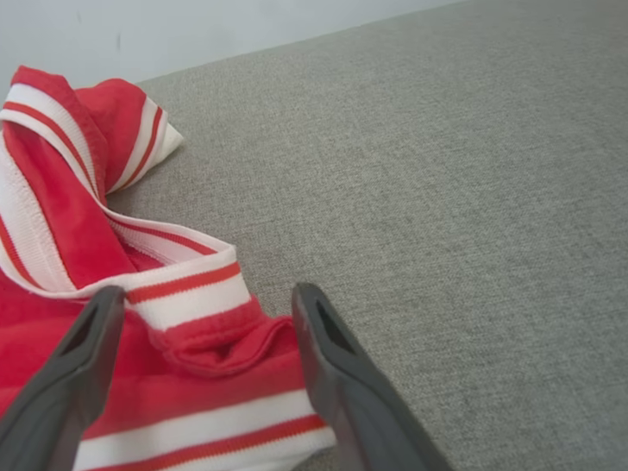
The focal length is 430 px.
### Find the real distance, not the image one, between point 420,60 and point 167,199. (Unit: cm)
17.7 cm

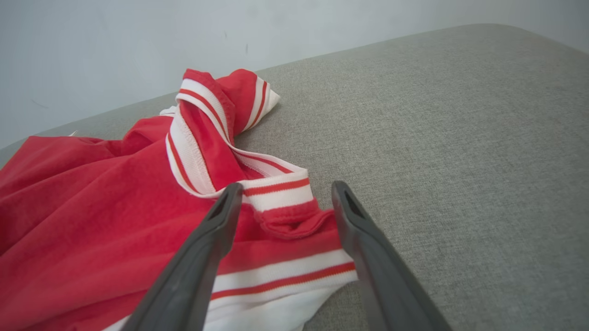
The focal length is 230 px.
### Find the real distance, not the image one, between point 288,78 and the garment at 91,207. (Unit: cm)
23.0 cm

